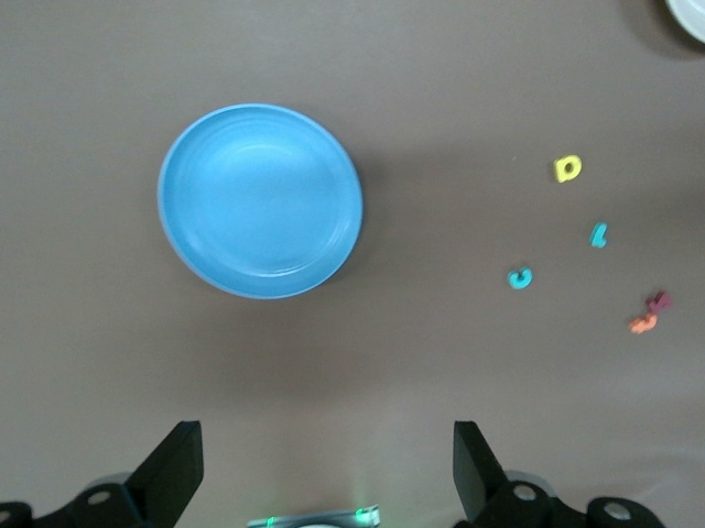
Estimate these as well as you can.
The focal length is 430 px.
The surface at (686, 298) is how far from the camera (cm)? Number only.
52.4
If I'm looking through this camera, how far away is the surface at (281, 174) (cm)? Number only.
42.7
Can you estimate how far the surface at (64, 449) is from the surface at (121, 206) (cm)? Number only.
34.7
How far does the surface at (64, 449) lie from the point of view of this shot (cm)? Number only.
54.6
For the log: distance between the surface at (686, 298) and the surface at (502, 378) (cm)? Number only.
24.5
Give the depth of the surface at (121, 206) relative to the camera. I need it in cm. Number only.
43.3
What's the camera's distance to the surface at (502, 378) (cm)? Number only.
55.1
